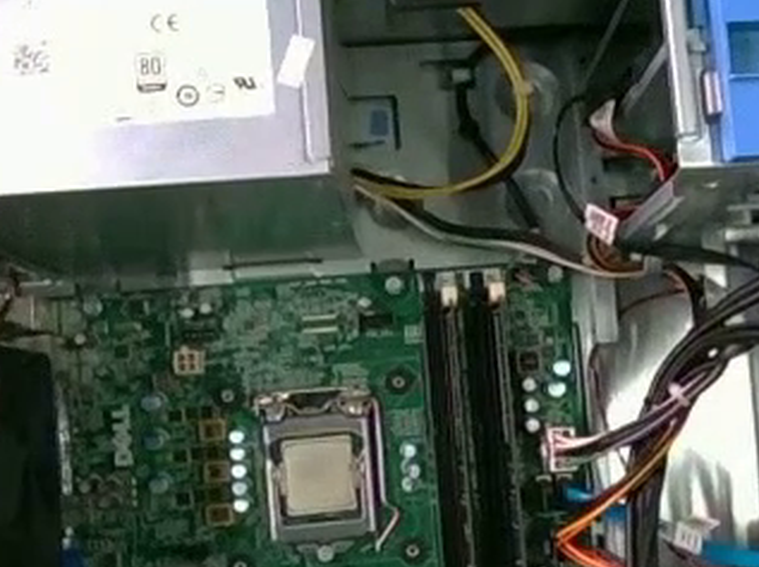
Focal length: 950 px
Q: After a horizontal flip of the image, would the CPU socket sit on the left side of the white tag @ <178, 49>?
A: yes
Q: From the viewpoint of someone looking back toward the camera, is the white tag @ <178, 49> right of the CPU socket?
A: yes
